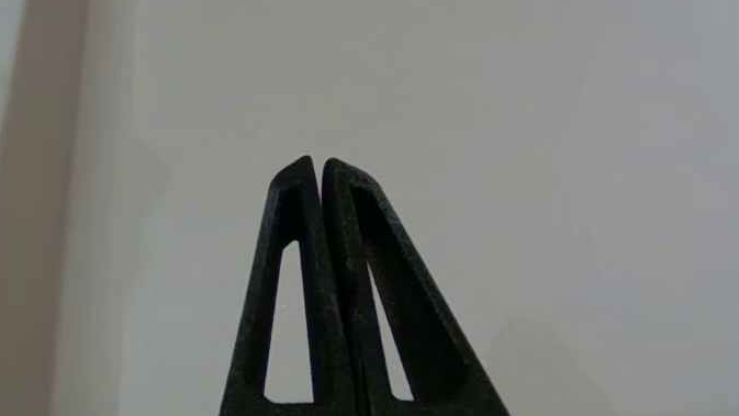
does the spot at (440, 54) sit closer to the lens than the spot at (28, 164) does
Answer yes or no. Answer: No.
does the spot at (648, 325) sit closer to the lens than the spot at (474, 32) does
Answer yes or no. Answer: Yes.
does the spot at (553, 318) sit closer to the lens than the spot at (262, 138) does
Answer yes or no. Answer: Yes.
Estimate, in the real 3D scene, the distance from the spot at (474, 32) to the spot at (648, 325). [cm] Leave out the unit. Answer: 15.0
